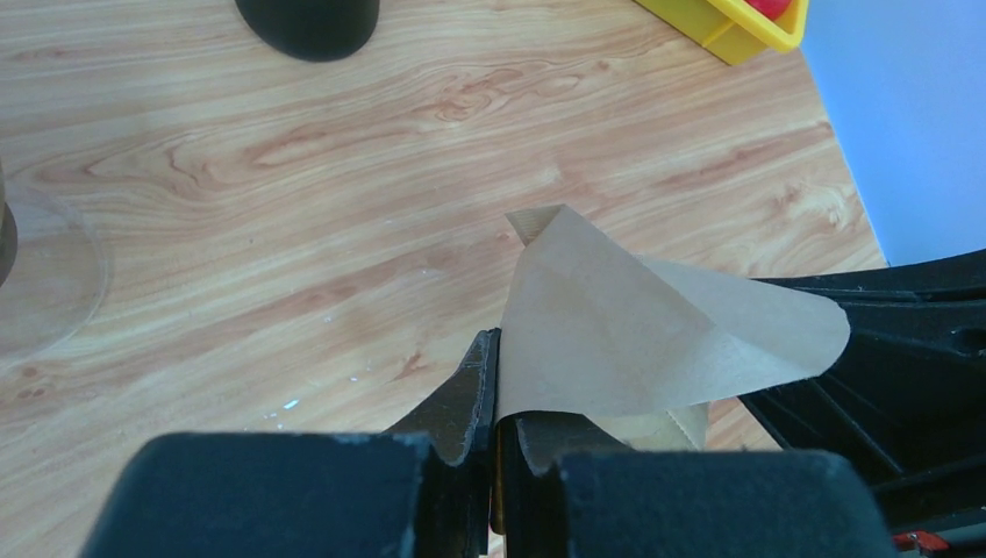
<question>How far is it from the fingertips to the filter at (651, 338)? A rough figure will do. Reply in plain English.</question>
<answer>The straight-line distance between the gripper tips and the filter at (651, 338) is 5 cm.</answer>
